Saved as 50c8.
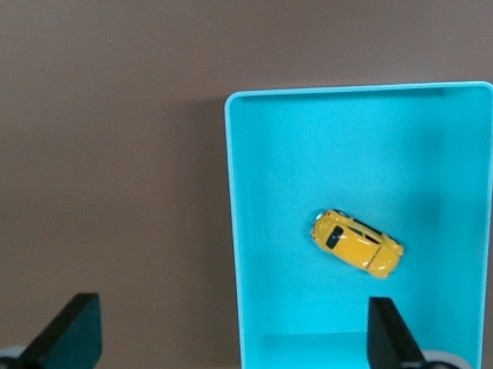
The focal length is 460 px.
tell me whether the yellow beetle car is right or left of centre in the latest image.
Right
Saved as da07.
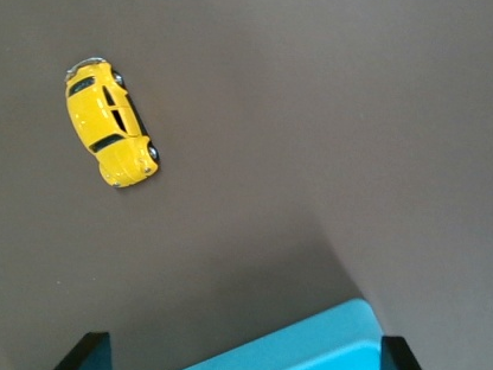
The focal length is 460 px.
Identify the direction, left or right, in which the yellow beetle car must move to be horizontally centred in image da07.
Right
